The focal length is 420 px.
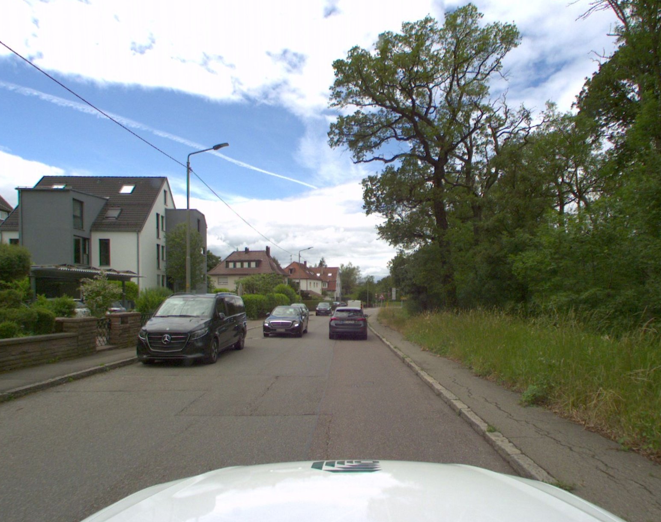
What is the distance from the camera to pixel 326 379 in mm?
8365

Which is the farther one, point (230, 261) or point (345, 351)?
point (230, 261)

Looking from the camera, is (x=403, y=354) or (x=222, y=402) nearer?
(x=222, y=402)

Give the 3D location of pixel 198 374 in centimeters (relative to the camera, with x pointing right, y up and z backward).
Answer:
(-289, -248, -898)

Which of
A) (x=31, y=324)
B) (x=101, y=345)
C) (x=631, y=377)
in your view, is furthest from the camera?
(x=101, y=345)

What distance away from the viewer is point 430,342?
13.5 meters

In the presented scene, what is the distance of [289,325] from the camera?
18.7 metres

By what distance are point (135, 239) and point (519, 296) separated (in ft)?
102

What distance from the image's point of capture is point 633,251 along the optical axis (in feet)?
38.4

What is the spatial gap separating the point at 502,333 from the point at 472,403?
3.04m

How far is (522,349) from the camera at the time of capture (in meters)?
7.67

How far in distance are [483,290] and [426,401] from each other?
675 inches

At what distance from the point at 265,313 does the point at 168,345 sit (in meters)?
26.1

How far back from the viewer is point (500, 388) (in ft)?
22.9

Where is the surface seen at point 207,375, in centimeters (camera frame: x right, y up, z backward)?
(-265, -247, -887)

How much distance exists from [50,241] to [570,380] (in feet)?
123

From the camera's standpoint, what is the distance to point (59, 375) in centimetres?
825

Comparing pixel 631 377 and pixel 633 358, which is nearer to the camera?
pixel 631 377

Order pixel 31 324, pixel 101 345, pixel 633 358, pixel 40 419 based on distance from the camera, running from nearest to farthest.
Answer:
pixel 633 358 < pixel 40 419 < pixel 31 324 < pixel 101 345

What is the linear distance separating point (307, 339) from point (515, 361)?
1132 centimetres

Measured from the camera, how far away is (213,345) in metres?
10.7

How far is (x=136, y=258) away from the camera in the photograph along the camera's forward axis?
36.2 metres

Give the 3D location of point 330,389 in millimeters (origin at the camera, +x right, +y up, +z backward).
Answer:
(6, -2323, -7396)
